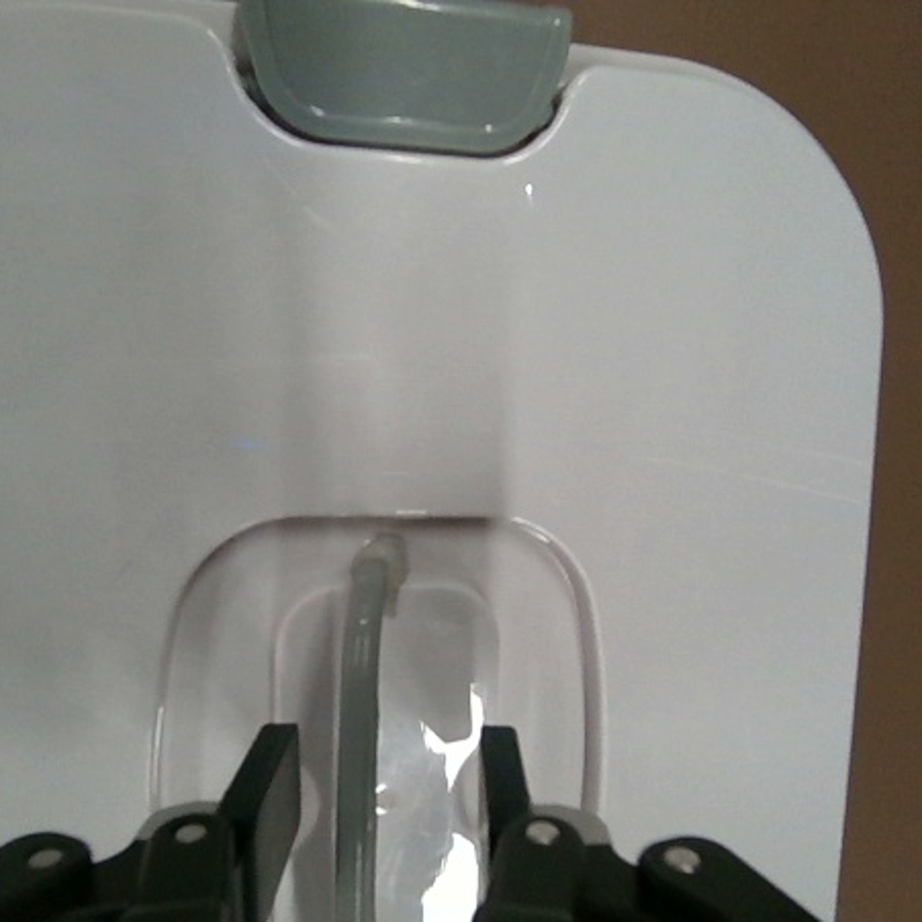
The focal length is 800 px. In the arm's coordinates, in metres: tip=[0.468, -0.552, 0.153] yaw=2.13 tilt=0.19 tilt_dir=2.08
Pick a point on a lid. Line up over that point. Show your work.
Lid: pixel (43, 371)
Spot straight below the gripper: (383, 789)
Offset right in the picture ≈ -0.062 m
Offset up in the picture ≈ 0.089 m
Picture right, in the arm's axes = (cos(yaw), sin(yaw)) = (cos(2.13), sin(2.13)) = (-0.531, 0.848)
Picture up, in the arm's axes = (-sin(yaw), cos(yaw)) = (-0.848, -0.531)
Move = offset right × picture right + offset up × picture up = -0.062 × (-0.531, 0.848) + 0.089 × (-0.848, -0.531) = (-0.043, -0.100) m
New position = tip + move = (0.468, -0.552) + (-0.043, -0.100) = (0.425, -0.652) m
Distance to move = √((-0.043)² + (-0.100)²) = 0.109 m
Already lined up (within 0.02 m)? 0.109 ≥ 0.02, so no
